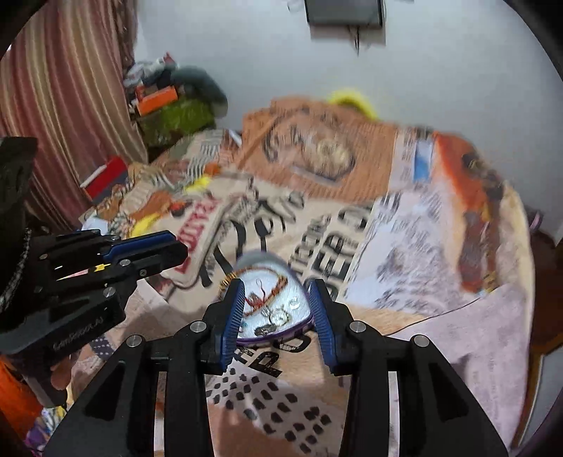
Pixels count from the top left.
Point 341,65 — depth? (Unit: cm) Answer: About 90 cm.
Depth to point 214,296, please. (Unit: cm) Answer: About 25 cm.
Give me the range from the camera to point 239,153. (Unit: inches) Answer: About 19 in.
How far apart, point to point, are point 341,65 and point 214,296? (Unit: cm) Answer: About 128 cm.
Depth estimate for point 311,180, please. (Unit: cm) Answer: About 44 cm.
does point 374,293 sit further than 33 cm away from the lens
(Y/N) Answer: N.
